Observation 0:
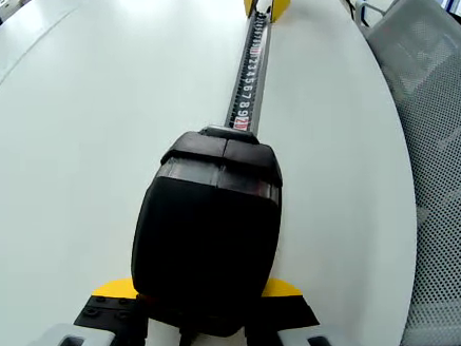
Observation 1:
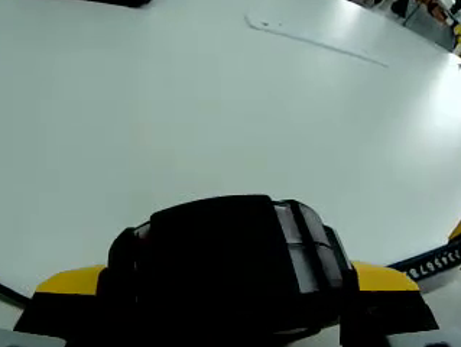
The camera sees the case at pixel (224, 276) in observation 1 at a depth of 7.6 centimeters.
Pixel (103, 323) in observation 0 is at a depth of 5.6 centimeters.
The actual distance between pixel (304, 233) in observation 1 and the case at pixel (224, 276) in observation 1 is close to 2.7 centimeters.
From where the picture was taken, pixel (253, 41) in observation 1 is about 39.9 centimeters away.
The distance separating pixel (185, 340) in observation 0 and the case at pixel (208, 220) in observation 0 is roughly 10.2 centimeters.
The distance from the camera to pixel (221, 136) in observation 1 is 24.4 centimeters.
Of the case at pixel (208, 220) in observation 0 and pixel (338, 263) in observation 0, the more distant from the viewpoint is pixel (338, 263) in observation 0.
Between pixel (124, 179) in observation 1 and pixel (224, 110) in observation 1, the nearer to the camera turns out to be pixel (124, 179) in observation 1.
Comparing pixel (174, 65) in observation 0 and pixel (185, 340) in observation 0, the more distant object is pixel (174, 65) in observation 0.
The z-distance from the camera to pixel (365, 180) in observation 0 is 16.9 centimeters.
